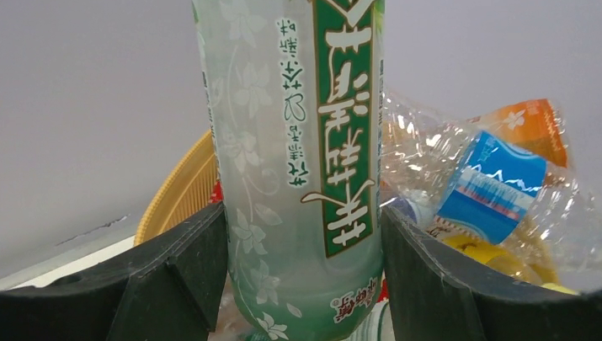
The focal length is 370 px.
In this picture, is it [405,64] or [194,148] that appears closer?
[194,148]

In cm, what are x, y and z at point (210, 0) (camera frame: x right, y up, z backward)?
(-2.3, 4.3, -9.3)

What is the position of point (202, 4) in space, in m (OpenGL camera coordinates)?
(-0.026, 0.043, -0.096)

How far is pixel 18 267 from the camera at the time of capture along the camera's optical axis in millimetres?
497

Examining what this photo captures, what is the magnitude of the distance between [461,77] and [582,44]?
17.1 cm

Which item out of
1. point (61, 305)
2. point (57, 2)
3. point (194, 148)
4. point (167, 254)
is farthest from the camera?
point (57, 2)

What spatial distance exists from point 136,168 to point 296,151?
1.669 feet

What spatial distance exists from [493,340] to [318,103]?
0.217 feet

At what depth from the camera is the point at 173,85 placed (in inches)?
20.14

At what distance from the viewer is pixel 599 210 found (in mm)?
205

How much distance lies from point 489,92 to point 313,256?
0.583 m

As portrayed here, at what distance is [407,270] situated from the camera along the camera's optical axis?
10.2 centimetres

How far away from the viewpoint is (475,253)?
0.716ft

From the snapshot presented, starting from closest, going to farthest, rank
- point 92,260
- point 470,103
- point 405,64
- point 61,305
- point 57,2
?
point 61,305, point 57,2, point 92,260, point 470,103, point 405,64

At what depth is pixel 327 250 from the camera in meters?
0.114

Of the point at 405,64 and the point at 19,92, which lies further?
the point at 405,64

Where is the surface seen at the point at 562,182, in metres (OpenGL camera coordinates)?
(0.148, -0.007, -0.199)

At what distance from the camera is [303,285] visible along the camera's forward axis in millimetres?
117

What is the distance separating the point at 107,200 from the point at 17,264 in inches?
5.21

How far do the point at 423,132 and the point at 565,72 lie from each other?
0.430 meters

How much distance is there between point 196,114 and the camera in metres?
0.569

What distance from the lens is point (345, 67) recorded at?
96 mm

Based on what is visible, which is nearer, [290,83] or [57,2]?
[290,83]
